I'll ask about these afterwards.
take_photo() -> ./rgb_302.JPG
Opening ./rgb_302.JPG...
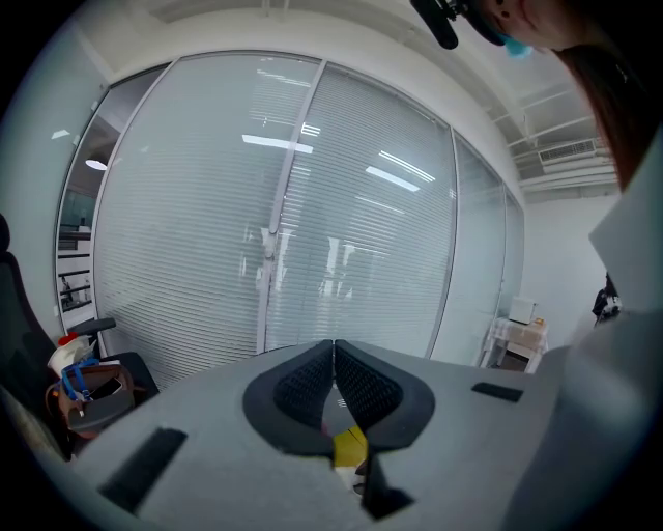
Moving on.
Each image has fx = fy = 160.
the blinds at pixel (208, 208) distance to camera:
51 cm.
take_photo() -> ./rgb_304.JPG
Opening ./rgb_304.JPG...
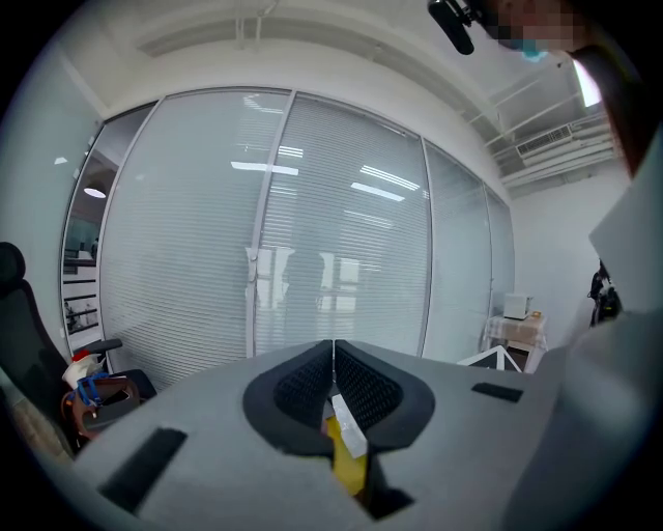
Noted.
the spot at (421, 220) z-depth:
94 cm.
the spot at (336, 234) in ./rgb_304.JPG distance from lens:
78 cm.
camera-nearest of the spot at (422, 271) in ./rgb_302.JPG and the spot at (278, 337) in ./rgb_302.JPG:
The spot at (278, 337) in ./rgb_302.JPG.
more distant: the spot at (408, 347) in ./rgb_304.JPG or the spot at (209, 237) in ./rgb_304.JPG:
The spot at (408, 347) in ./rgb_304.JPG.
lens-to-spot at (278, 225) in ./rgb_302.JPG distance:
60 cm.
